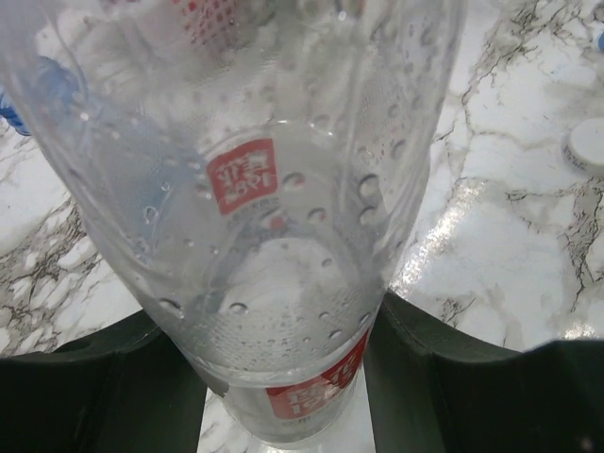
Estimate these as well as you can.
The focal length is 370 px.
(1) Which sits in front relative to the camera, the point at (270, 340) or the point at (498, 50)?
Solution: The point at (270, 340).
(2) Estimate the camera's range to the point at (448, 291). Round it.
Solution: 0.23 meters.
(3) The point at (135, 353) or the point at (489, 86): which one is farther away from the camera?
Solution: The point at (489, 86).
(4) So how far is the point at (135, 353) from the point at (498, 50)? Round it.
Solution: 0.35 meters.
